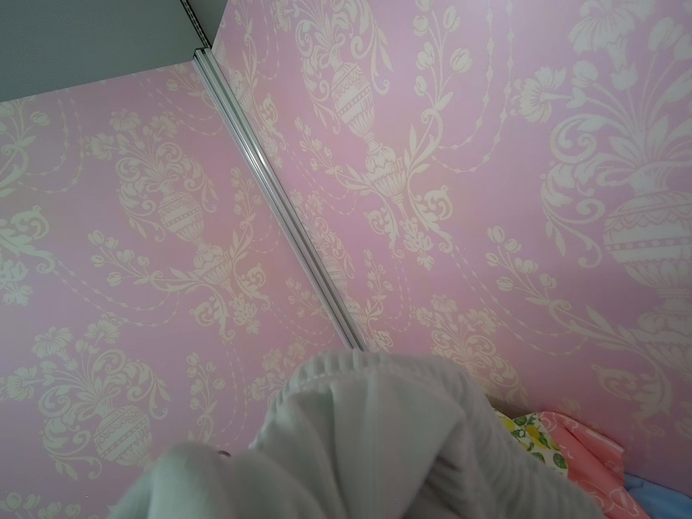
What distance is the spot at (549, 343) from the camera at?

About 433 mm.

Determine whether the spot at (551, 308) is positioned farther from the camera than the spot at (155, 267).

no

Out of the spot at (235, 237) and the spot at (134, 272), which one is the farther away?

The farther one is the spot at (235, 237).

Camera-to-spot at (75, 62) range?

It's 500 mm away.

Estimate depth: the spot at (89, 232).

It's about 499 mm away.

